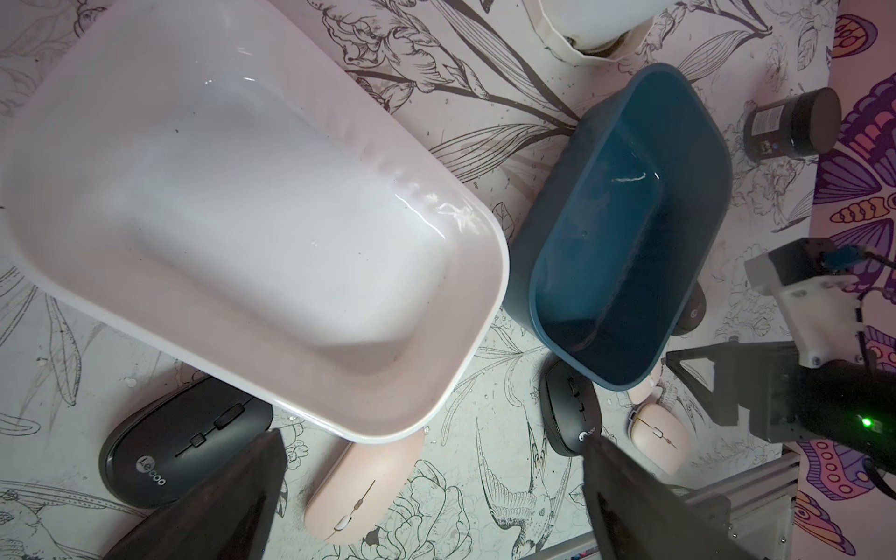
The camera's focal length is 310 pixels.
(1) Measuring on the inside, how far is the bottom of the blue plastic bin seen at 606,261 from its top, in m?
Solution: 0.061
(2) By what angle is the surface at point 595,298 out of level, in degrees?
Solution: 2
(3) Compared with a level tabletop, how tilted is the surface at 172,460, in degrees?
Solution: 5
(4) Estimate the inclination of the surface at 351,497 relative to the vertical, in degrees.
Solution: 83
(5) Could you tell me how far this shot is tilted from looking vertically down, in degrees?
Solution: 24
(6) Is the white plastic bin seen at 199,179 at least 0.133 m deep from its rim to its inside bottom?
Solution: Nope
